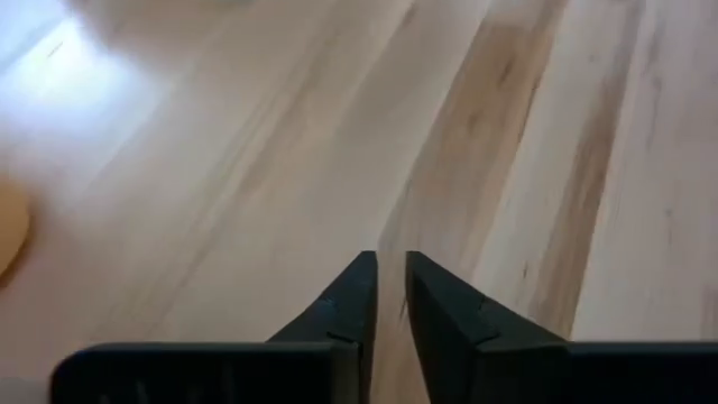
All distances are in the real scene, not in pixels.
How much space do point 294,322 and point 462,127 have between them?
15.4 cm

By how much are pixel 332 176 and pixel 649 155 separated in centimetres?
16.3

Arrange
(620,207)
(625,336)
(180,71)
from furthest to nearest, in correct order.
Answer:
(180,71) → (620,207) → (625,336)

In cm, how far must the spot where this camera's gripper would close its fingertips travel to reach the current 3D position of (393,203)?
6.6

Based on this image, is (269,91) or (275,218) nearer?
(275,218)

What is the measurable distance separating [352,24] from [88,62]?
0.497ft

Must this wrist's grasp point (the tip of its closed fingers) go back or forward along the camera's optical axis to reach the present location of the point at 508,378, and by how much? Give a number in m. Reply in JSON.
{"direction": "back", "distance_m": 0.060}

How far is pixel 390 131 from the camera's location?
0.188 metres

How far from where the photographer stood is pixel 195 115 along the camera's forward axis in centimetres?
18.9

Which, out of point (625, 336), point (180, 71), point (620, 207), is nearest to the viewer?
point (625, 336)

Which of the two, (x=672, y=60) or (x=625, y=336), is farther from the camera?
(x=672, y=60)

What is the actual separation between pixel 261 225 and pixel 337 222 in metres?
0.034

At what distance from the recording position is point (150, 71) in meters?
0.200

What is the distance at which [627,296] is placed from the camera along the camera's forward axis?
157 mm

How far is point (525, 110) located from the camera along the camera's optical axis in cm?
19.5

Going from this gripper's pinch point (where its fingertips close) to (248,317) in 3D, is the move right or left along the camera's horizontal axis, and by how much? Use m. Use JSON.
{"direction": "left", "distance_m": 0.057}

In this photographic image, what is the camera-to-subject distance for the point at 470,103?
0.642 feet

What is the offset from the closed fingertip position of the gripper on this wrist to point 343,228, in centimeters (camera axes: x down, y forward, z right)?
(-0.8, 5.7, -1.8)

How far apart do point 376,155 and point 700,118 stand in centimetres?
17.9

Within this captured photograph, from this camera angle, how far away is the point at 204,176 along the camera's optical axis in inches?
6.90

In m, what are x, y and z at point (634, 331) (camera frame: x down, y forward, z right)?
(0.053, 0.151, 0.115)

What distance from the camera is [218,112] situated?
0.190 m

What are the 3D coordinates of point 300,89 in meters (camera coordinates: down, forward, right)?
(-0.063, 0.197, -0.033)

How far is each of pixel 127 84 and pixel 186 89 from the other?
0.033 meters

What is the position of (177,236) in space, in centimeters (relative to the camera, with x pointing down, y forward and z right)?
(1.4, 16.3, -8.3)

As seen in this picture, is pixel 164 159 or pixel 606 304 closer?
pixel 606 304

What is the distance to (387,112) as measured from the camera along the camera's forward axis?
0.192 metres
